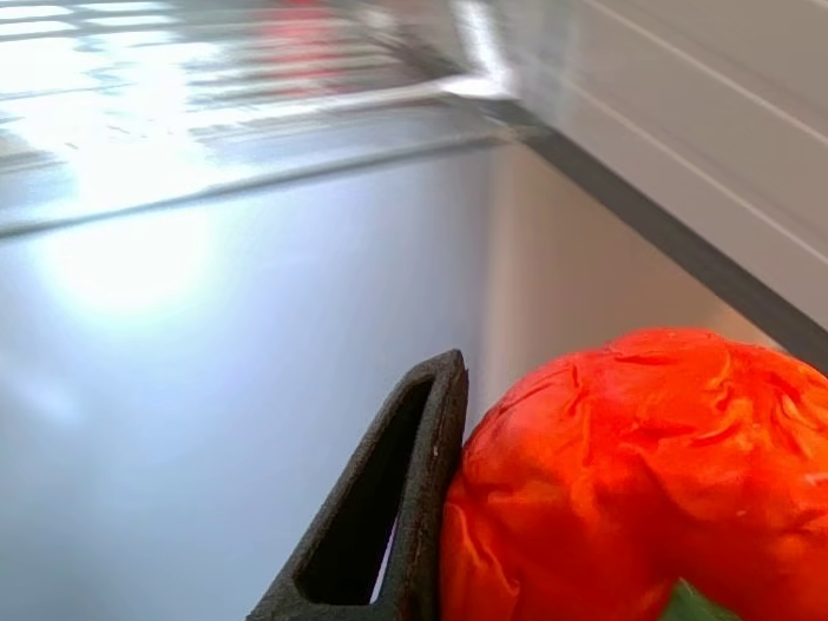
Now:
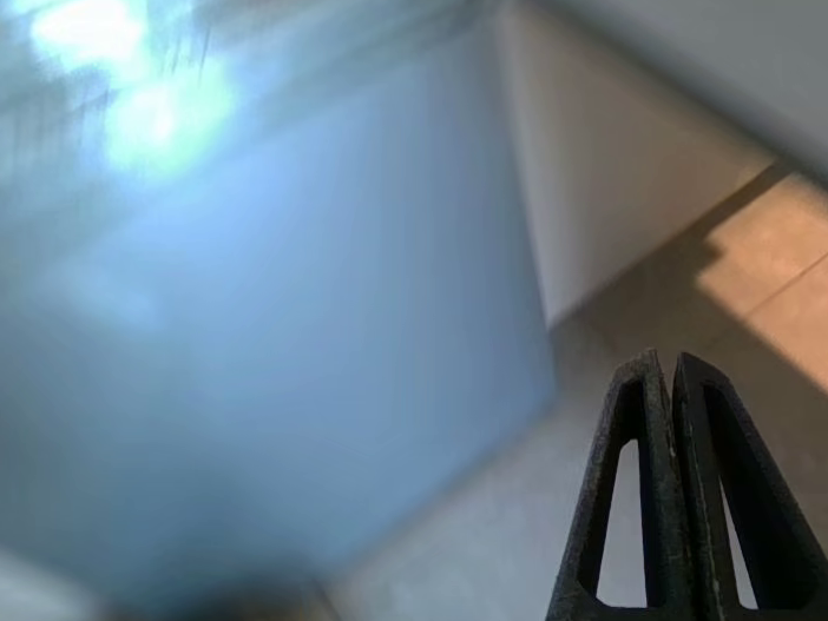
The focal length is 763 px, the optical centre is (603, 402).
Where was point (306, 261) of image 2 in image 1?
[262, 346]
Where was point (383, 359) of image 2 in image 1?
[307, 469]
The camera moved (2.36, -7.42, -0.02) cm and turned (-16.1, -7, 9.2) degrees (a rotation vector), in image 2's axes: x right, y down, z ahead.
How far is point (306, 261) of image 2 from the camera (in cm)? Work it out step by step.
Match in image 1: (262, 346)
Lens distortion: small
Corrected for the turn = (262, 346) rotated by (16.1, 7, -9.2) degrees = (333, 179)
Parallax in y = 179 - 261 = -82 px
Pixels from centre = 179 - 402 = -223 px
Depth = (focal length · move down - pixels from centre · move ahead) / parallax = (763 · (-7.42) - (-223) · (-0.02)) / (-82) = (-5661.46 - 4.46) / (-82) = -5665.92 / (-82) = 69.1 cm
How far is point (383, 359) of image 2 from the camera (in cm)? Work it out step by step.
Match in image 1: (307, 469)
Lens distortion: small
Corrected for the turn = (307, 469) rotated by (16.1, 7, -9.2) degrees = (405, 293)
Parallax in y = 293 - 359 = -66 px
Pixels from centre = 293 - 402 = -109 px
Depth = (focal length · move down - pixels from centre · move ahead) / parallax = (763 · (-7.42) - (-109) · (-0.02)) / (-66) = (-5661.46 - 2.18) / (-66) = -5663.64 / (-66) = 85.8 cm
